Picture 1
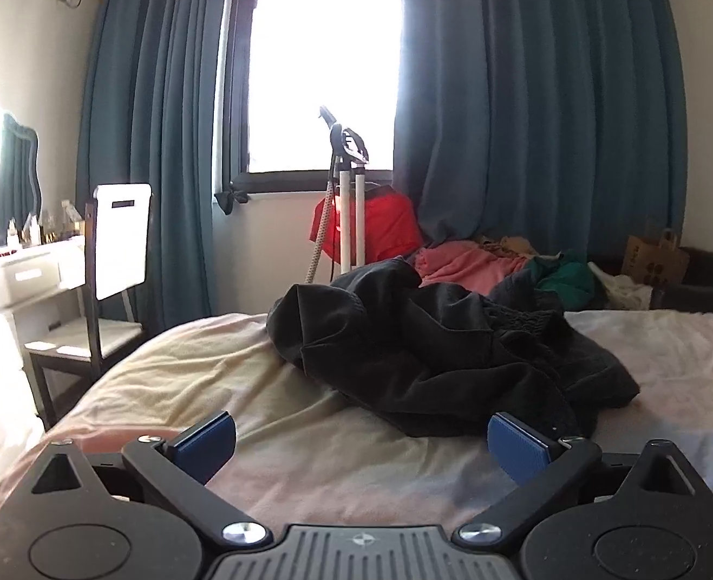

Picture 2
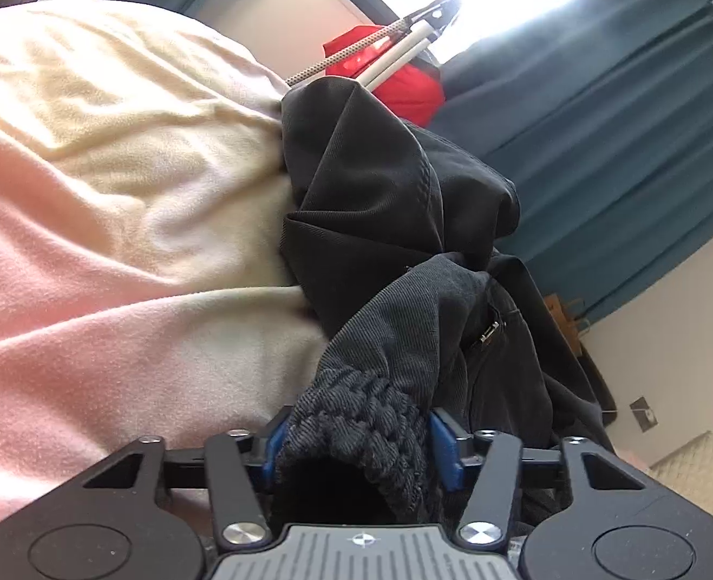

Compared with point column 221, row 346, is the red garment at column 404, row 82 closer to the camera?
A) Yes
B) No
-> B)
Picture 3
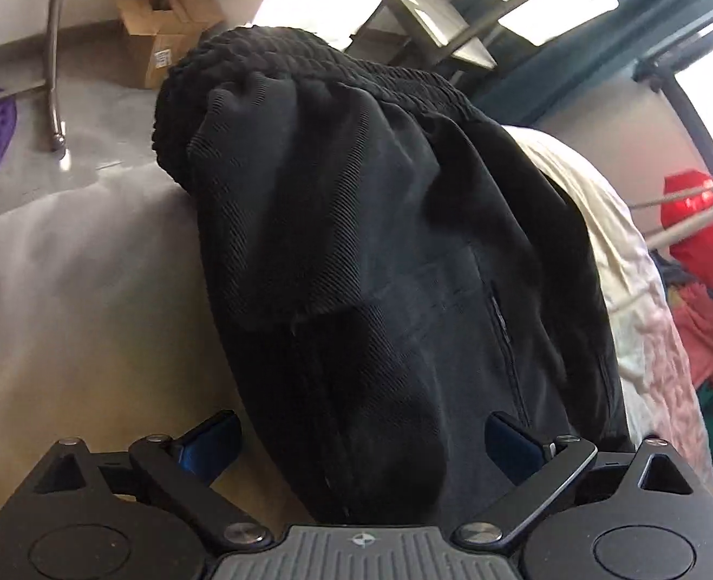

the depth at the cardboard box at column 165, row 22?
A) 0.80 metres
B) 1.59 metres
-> A)
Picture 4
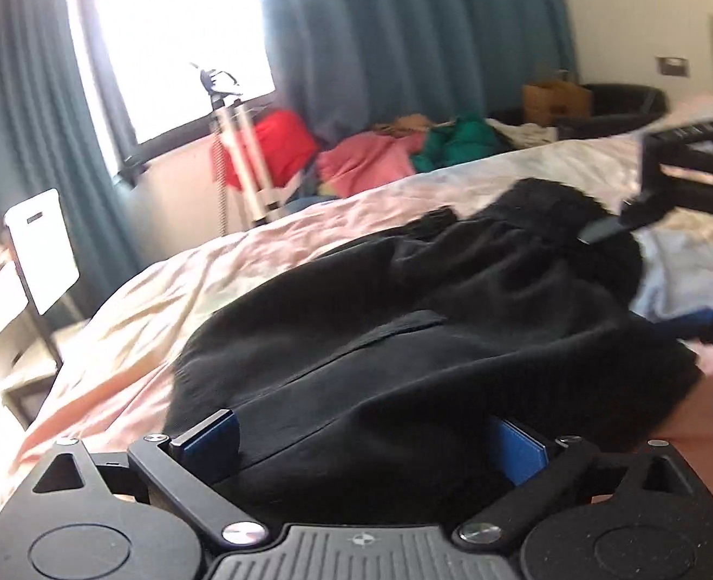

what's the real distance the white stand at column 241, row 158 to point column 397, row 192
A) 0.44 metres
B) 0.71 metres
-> B)
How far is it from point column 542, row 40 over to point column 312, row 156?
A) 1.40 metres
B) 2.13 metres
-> A)
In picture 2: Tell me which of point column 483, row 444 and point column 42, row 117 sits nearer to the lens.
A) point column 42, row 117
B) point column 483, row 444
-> B)
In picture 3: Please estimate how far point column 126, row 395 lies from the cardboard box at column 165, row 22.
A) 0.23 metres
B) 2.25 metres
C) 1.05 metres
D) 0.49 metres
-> C)
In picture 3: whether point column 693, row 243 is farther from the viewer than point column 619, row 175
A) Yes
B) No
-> B)
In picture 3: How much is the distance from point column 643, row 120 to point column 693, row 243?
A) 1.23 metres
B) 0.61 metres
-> B)
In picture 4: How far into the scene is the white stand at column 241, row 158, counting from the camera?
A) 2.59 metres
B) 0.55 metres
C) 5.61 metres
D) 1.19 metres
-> D)
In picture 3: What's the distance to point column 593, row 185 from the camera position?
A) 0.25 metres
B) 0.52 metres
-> B)
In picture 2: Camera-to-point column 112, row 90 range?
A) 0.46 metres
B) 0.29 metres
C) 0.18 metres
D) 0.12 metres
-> C)
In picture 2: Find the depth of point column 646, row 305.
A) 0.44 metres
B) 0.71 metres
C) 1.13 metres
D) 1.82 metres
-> D)
